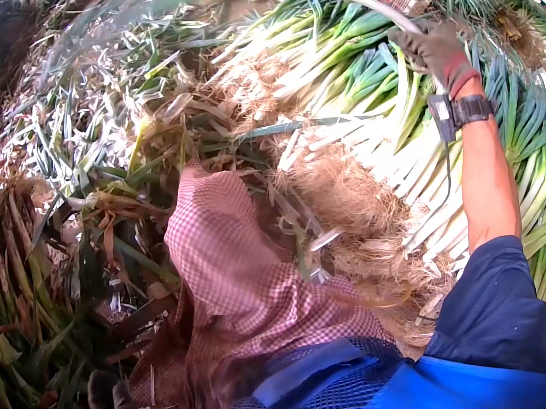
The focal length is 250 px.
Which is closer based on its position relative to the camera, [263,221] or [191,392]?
[191,392]

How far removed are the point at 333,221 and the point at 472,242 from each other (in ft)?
1.356

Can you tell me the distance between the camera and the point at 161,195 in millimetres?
679

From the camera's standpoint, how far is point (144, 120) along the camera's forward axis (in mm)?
647

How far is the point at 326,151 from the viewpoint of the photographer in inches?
26.65

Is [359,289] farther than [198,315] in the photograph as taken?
Yes

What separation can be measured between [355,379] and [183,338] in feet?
1.352

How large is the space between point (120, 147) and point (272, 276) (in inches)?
23.35

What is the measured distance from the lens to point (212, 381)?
1.199 feet

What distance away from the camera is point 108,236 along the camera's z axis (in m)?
0.448

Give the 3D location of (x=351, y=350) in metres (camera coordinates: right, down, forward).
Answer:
(0.107, 0.203, 0.294)

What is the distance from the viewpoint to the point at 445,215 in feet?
1.596

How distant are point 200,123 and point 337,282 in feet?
2.136

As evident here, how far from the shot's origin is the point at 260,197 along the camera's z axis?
2.749 feet

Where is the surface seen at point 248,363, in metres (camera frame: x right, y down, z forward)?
(-0.045, 0.262, 0.355)

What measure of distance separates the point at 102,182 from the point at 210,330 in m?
0.428

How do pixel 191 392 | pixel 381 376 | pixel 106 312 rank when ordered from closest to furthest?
1. pixel 381 376
2. pixel 191 392
3. pixel 106 312

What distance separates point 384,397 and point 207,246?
298mm

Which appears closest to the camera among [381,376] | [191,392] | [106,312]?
[381,376]

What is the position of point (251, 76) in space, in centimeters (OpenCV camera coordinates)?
(-7.6, -43.2, 76.6)

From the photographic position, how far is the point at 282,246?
817 mm

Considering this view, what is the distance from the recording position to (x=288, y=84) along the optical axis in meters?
0.748
